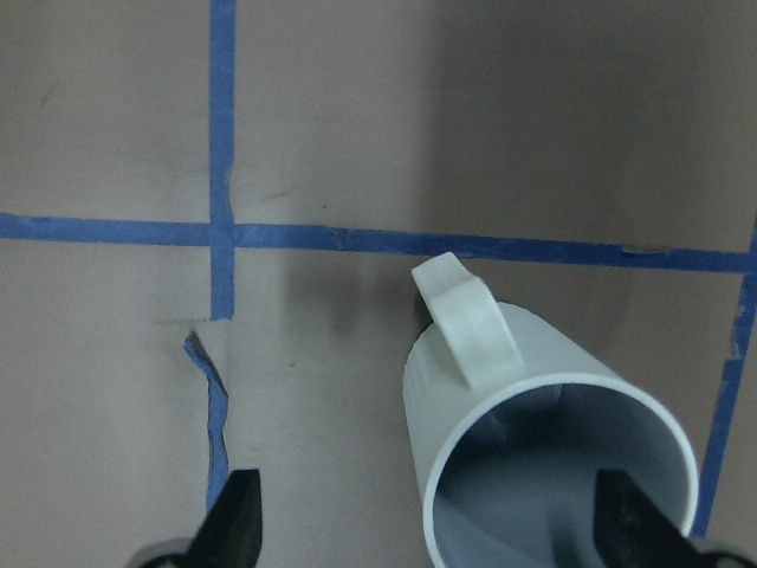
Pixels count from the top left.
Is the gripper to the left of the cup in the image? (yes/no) yes
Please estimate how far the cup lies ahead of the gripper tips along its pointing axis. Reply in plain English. Approx. 8.3 centimeters.
